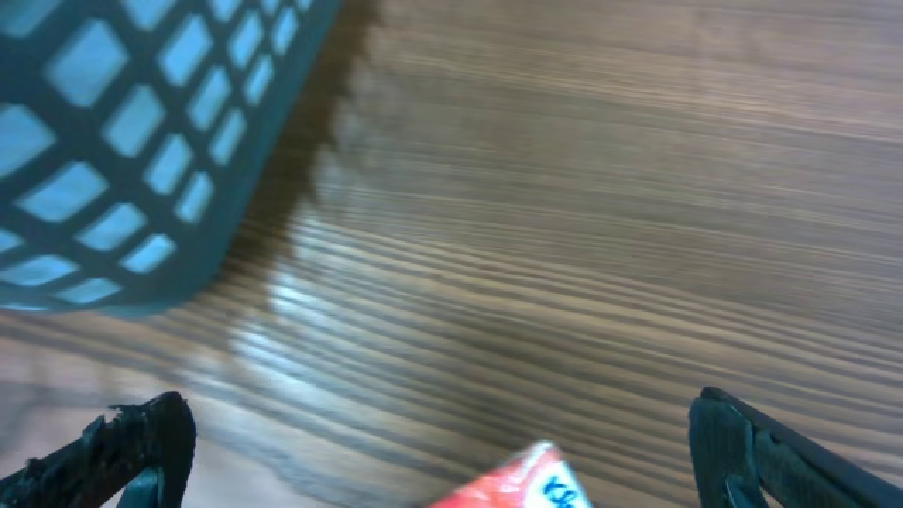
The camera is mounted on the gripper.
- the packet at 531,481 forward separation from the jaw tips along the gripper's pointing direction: 1.4 in
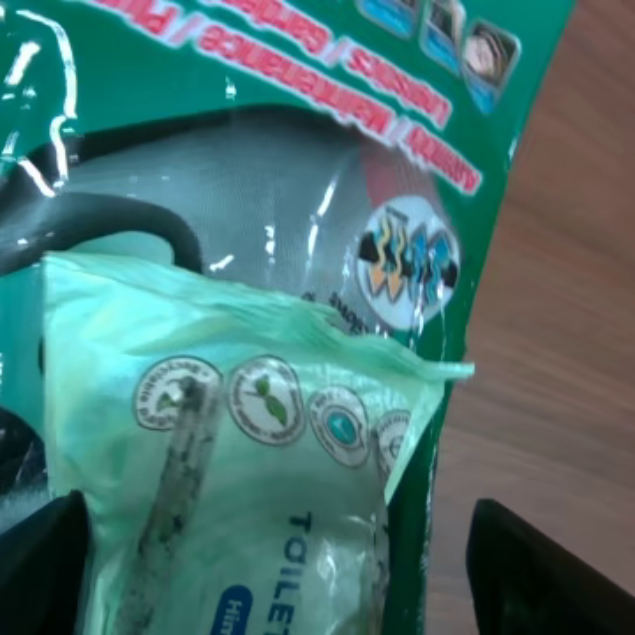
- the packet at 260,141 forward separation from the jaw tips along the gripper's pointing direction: 2.1 in
